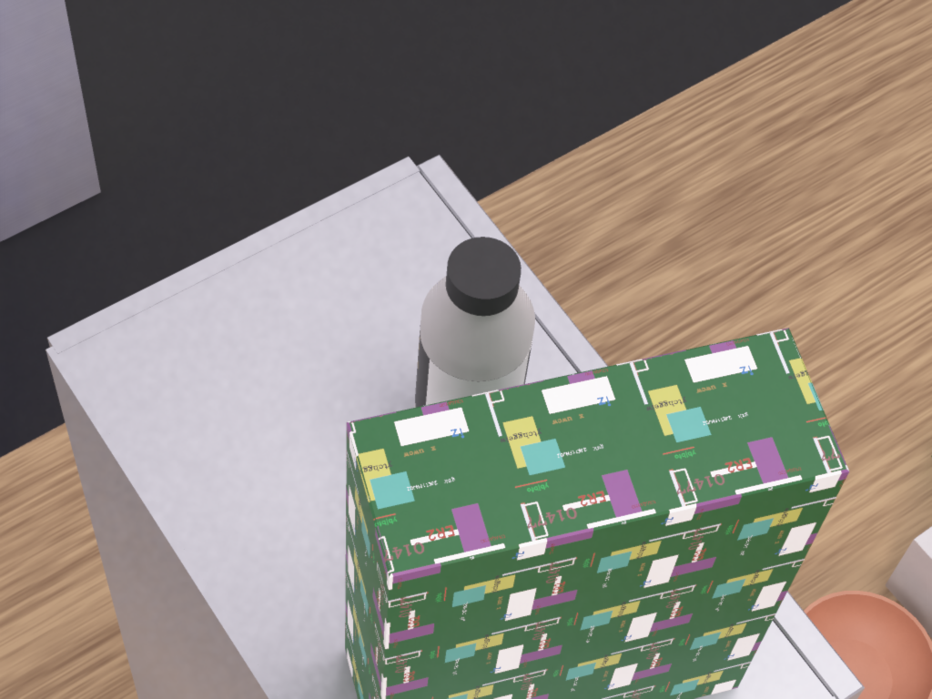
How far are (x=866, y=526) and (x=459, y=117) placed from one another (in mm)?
1265

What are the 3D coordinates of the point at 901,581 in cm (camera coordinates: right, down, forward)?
(33.2, 17.7, 142.5)

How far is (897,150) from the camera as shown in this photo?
1.67 meters

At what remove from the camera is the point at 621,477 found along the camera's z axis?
617mm

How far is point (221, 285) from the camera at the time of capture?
0.89 m

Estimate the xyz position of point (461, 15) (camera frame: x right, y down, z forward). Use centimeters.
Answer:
(-0.6, -48.4, 270.3)

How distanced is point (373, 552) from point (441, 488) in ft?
0.11

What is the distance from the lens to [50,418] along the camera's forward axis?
233.1cm

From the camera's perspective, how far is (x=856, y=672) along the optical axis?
140.9 cm

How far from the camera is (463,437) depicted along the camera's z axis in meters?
0.62

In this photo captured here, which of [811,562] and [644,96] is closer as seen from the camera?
[811,562]

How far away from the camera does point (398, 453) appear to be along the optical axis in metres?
0.62

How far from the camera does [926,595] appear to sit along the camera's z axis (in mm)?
1404

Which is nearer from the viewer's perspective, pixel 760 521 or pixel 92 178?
pixel 760 521

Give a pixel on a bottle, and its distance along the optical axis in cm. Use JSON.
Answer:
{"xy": [474, 325], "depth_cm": 76.2}

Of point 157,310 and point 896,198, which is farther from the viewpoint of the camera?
point 896,198

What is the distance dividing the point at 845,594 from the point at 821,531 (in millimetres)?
78

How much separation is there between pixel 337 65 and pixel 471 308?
6.359 feet
